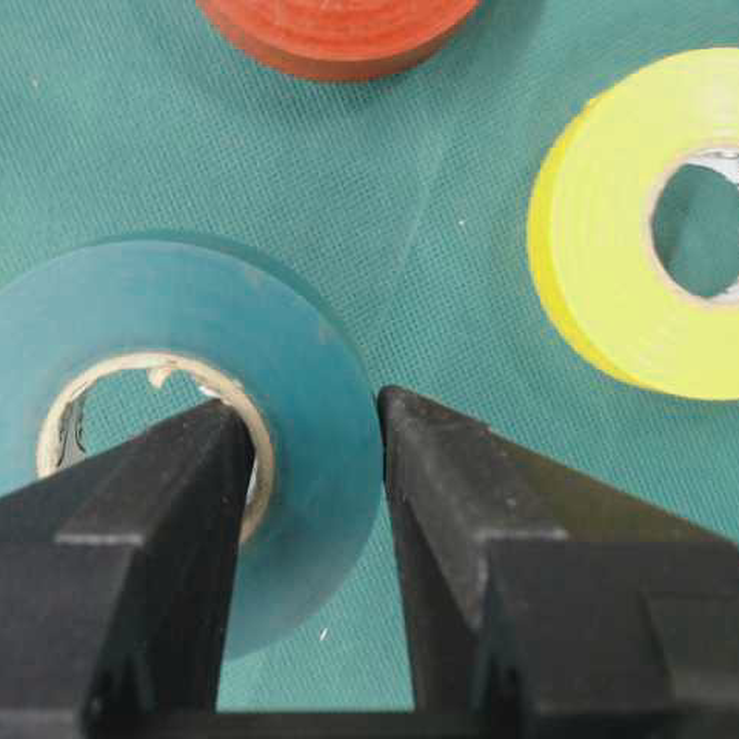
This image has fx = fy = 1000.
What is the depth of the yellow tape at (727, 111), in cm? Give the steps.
True size ≈ 7.0 cm
Edges: (669, 57), (669, 393)
Size in pixels = 393 − 57 = 336 px
Depth = focal length × true size / size in pixels = 1000 × 7.0 / 336 = 20.8 cm
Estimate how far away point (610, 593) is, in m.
0.080
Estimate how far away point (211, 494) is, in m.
0.131
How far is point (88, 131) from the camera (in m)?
0.220
